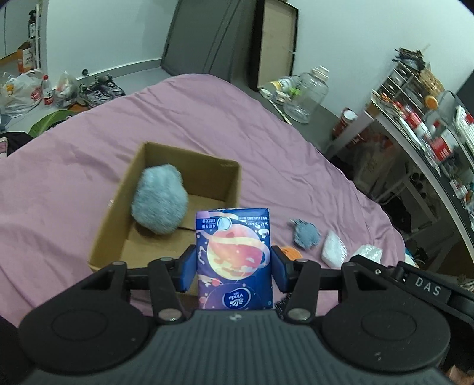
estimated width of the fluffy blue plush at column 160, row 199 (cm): 7.2
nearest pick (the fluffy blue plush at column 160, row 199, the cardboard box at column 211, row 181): fluffy blue plush
